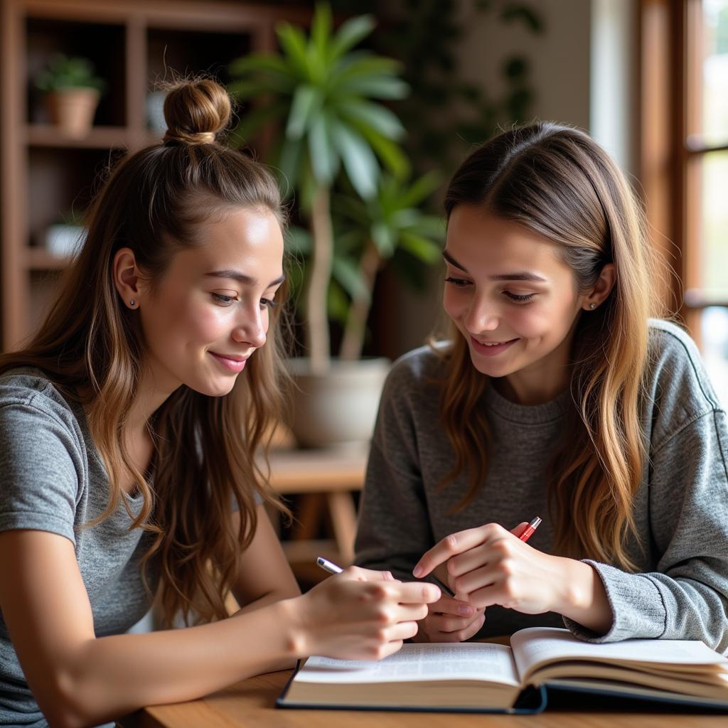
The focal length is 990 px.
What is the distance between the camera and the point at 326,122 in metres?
3.33

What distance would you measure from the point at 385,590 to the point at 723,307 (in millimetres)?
1996

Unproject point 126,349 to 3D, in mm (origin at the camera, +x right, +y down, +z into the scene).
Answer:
(-312, -19, 1296)

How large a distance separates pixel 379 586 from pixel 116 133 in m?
3.08

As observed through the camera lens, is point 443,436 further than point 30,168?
No

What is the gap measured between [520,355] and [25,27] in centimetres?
321

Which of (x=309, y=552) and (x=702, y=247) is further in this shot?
(x=309, y=552)

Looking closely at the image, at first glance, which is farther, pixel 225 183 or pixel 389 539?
pixel 389 539

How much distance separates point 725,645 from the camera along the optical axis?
128cm

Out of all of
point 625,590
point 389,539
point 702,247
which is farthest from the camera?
point 702,247

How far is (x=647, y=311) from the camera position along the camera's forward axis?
143cm

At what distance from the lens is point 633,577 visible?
1.22m

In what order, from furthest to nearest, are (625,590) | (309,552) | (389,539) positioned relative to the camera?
(309,552) > (389,539) > (625,590)

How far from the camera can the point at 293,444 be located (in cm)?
332

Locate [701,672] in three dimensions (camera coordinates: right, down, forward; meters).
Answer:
(0.35, 0.32, 1.02)

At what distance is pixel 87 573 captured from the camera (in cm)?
130

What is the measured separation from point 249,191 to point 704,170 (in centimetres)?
193

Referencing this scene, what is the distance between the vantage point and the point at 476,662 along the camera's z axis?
107 cm

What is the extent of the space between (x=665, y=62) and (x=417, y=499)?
6.34ft

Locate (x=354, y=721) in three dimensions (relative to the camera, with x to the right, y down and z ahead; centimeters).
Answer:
(-1, 36, 98)

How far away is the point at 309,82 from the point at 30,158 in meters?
1.31

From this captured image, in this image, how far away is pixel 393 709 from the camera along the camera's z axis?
1006 mm

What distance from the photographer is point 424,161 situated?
395 cm
